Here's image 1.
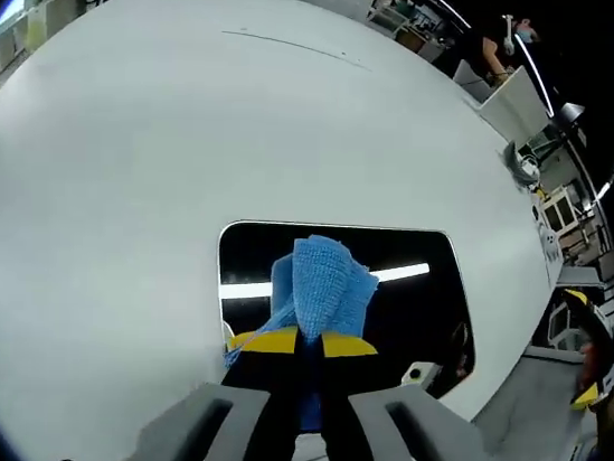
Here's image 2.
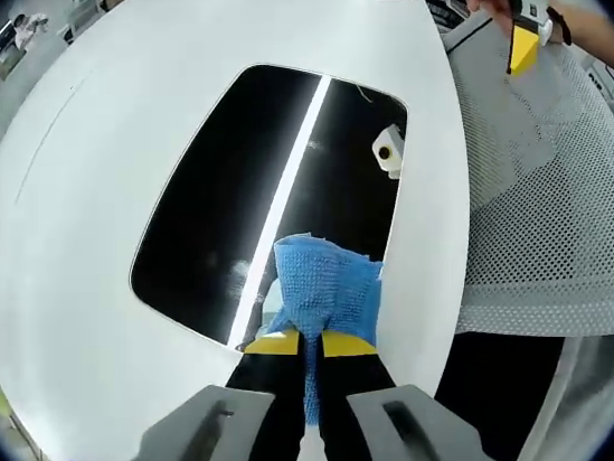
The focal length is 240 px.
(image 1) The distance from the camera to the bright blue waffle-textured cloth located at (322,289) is 12 centimetres.
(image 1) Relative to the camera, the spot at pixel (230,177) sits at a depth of 17 centimetres.
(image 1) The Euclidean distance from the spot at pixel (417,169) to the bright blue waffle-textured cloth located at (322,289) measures 23 centimetres.
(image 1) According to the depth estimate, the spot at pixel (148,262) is 12 centimetres from the camera.
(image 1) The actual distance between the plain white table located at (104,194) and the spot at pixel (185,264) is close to 9 centimetres.
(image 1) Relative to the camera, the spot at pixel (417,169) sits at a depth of 28 centimetres.
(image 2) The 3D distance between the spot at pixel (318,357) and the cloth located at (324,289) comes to 3 centimetres.
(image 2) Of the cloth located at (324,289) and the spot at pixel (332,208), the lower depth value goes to the cloth located at (324,289).
